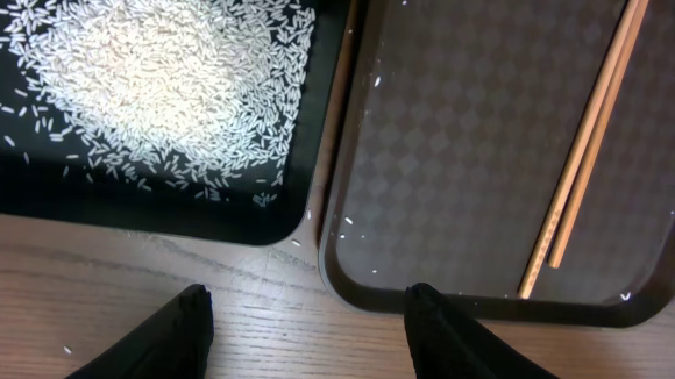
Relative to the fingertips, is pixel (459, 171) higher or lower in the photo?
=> higher
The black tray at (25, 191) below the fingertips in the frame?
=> no
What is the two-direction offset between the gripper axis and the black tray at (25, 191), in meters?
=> 0.157 metres left / 0.031 metres down
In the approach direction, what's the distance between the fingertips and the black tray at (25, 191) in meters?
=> around 0.112 metres
